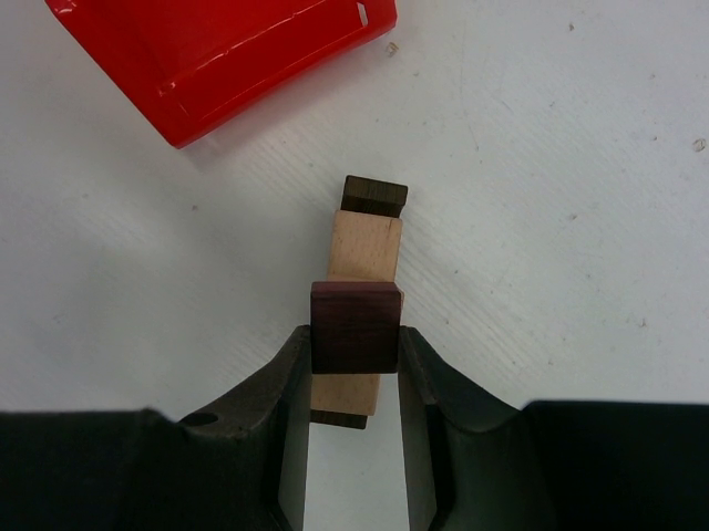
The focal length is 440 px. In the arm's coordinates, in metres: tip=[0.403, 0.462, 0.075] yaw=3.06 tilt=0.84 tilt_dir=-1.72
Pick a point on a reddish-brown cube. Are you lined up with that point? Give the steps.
Reddish-brown cube: at (355, 325)
Where the gripper would land if lowered straight down: (359, 324)
Error right in the picture ≈ -0.002 m
Error up in the picture ≈ 0.000 m
Picture right, in the arm's axes = (cos(yaw), sin(yaw)) = (cos(3.06), sin(3.06)) = (-0.997, 0.082)
Picture up, in the arm's axes = (-sin(yaw), cos(yaw)) = (-0.082, -0.997)
Move = error right * picture right + error up * picture up = -0.002 * (-0.997, 0.082) + 0.000 * (-0.082, -0.997) = (0.002, 0.000) m
New position = tip + move = (0.403, 0.462) + (0.002, 0.000) = (0.405, 0.462) m
Distance to move = sqrt(0.002^2 + 0.000^2) = 0.002 m
Lined up (within 0.02 m)? 0.002 < 0.02, so yes
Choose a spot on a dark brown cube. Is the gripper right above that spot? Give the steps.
Dark brown cube: at (376, 196)
Where the gripper would land if lowered straight down: (359, 324)
Error right in the picture ≈ 0.010 m
Error up in the picture ≈ 0.050 m
Picture right, in the arm's axes = (cos(yaw), sin(yaw)) = (cos(3.06), sin(3.06)) = (-0.997, 0.082)
Picture up, in the arm's axes = (-sin(yaw), cos(yaw)) = (-0.082, -0.997)
Move = error right * picture right + error up * picture up = 0.010 * (-0.997, 0.082) + 0.050 * (-0.082, -0.997) = (-0.014, -0.049) m
New position = tip + move = (0.403, 0.462) + (-0.014, -0.049) = (0.389, 0.413) m
Distance to move = sqrt((-0.014)^2 + (-0.049)^2) = 0.051 m
Lined up (within 0.02 m)? 0.051 >= 0.02, so no
